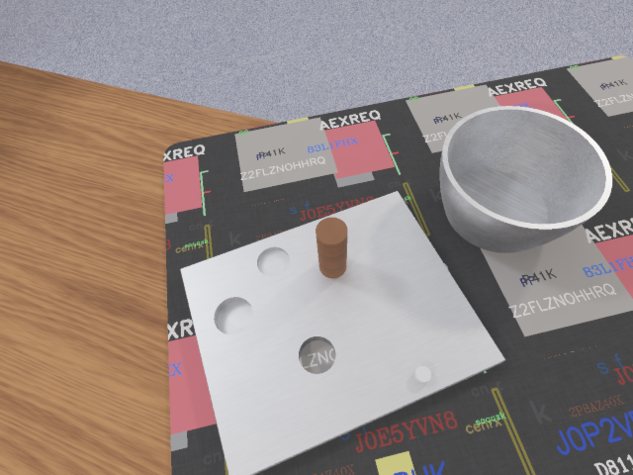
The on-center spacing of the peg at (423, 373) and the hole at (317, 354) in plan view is 8 centimeters.
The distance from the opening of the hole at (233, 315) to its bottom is 1 centimeter.
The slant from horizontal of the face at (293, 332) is 0 deg.
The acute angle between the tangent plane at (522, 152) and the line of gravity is 17 deg.
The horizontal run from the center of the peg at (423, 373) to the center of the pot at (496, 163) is 18 centimeters.
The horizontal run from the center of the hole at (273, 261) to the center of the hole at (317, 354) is 9 centimeters.
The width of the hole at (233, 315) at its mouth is 3 centimeters.
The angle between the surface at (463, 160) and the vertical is 18 deg.
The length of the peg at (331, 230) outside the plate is 6 centimeters.
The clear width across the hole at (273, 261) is 3 centimeters.
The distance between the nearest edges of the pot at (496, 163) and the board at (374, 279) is 3 centimeters.
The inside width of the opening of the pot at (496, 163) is 12 centimeters.
